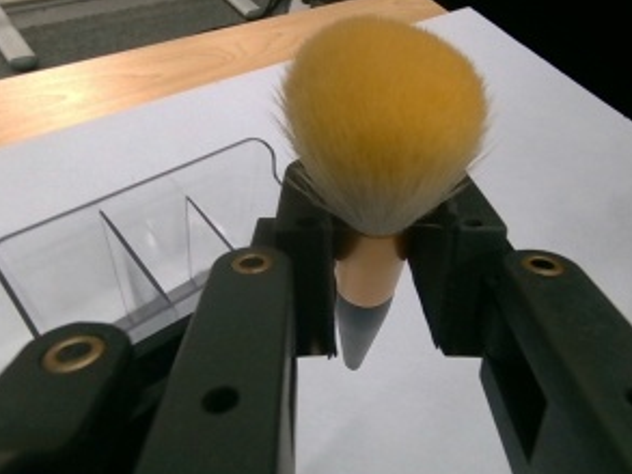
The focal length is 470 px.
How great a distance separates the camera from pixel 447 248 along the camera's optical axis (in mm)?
86

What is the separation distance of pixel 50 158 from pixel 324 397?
251 mm

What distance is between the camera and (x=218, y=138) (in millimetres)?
382

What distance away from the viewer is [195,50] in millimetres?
482

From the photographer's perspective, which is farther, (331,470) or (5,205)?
(5,205)

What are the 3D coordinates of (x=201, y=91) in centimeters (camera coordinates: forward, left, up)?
(41.3, 9.8, 12.6)

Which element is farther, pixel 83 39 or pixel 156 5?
pixel 156 5

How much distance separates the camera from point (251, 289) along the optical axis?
74 millimetres

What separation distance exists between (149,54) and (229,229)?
10.70 inches

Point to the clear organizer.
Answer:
(91, 244)

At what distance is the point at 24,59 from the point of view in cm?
126.1

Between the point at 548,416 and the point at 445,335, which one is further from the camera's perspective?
the point at 445,335

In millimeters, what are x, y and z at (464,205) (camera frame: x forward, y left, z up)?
(92, -30, 6)

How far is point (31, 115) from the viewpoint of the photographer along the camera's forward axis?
0.388 m

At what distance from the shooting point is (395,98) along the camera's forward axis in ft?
0.247

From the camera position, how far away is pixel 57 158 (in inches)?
13.38

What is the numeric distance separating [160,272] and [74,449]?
23.8 centimetres

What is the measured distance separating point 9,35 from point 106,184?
128.4 cm
